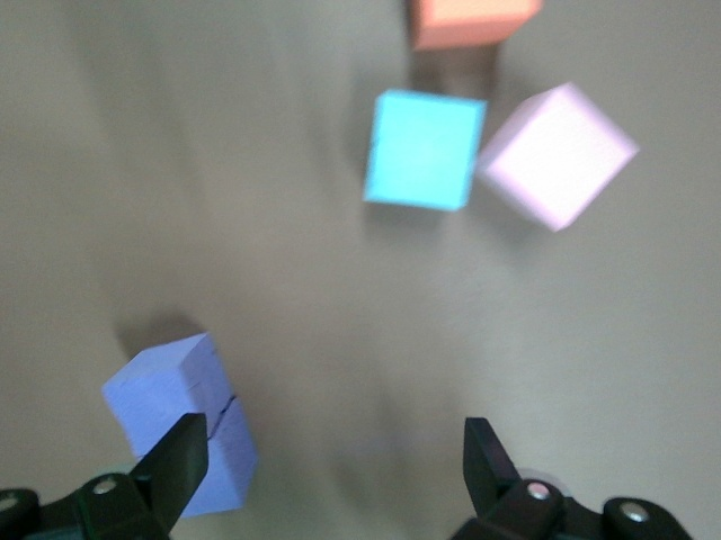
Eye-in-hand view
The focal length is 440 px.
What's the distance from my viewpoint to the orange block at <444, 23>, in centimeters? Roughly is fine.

24 cm

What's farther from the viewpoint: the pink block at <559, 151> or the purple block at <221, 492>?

the purple block

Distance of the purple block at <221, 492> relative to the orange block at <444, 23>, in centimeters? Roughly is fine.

34 cm

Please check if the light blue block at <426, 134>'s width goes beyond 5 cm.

yes

